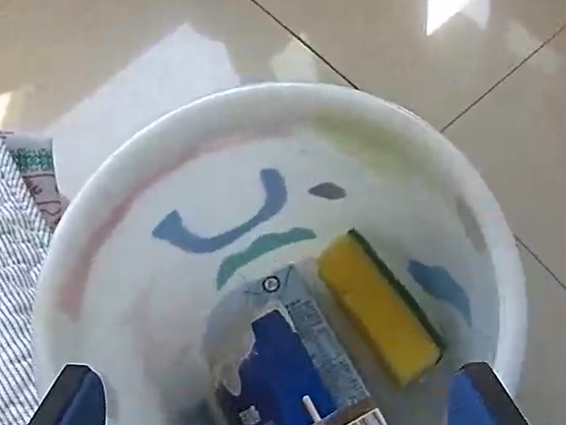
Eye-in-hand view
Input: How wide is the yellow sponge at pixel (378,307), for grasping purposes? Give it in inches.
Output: 1.4 in
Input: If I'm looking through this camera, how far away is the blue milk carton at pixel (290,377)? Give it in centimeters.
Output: Depth: 32.5 cm.
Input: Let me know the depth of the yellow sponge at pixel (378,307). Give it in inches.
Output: Looks like 12.9 in.
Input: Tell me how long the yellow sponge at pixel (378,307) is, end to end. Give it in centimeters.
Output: Probably 9.1 cm.
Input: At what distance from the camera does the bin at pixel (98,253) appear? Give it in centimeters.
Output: Close to 25.5 cm.
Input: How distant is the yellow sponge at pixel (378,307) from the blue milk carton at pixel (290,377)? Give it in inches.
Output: 2.4 in or so.
